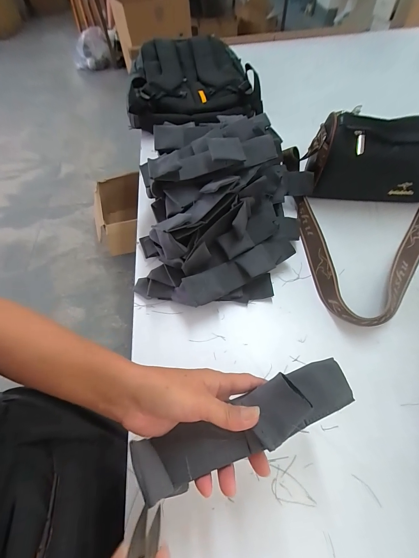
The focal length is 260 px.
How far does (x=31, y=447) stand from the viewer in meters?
0.27

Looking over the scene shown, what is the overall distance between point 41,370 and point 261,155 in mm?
397

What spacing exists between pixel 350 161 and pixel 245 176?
21.3cm

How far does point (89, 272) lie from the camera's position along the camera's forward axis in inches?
59.41

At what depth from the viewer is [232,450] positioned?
0.22m

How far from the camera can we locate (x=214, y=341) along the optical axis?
385 mm

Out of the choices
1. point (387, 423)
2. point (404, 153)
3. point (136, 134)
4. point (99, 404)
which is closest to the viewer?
point (99, 404)

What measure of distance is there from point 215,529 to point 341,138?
57.4 cm

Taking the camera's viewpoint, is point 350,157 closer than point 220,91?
Yes

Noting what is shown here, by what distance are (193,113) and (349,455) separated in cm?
77.1

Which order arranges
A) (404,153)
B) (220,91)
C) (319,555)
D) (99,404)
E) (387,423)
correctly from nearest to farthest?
(99,404) < (319,555) < (387,423) < (404,153) < (220,91)

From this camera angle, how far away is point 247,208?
1.329 ft

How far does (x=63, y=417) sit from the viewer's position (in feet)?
1.05

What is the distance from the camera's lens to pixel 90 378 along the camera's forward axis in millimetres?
218

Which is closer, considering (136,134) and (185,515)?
(185,515)

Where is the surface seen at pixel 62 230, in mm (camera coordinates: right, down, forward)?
(-1006, -330, 1769)

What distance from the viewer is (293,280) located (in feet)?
1.44

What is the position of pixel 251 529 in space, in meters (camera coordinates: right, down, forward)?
(0.043, 0.262, 0.270)

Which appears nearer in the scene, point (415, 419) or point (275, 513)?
point (275, 513)

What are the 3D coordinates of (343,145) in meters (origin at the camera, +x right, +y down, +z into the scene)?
(0.233, -0.232, 0.451)

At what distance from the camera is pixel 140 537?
6.90 inches

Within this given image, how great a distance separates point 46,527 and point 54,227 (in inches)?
75.05

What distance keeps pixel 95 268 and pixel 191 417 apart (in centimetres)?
145.8
